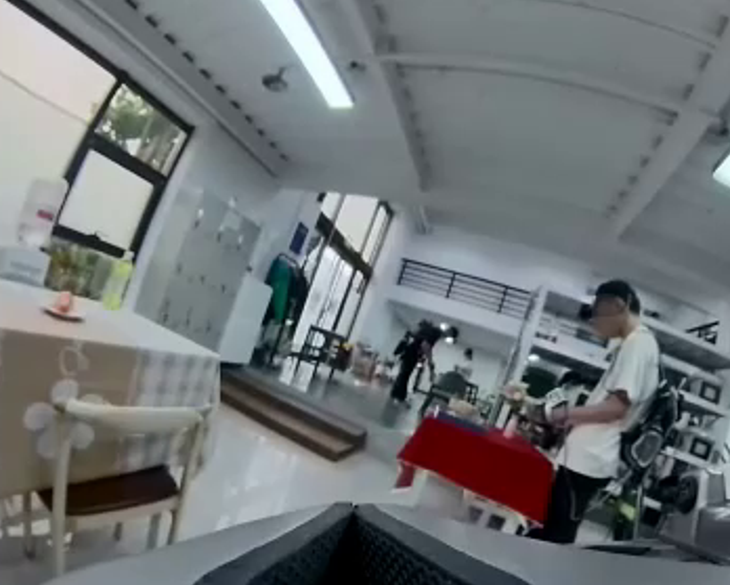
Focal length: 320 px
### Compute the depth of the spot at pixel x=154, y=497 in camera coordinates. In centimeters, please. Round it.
60 cm

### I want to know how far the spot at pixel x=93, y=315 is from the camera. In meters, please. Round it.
0.72 m

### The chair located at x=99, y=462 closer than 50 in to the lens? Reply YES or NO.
YES

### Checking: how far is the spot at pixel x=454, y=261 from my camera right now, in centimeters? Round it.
452 cm

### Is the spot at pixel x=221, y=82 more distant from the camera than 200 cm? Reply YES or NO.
YES

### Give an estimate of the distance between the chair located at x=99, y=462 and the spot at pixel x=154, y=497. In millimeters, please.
171 mm

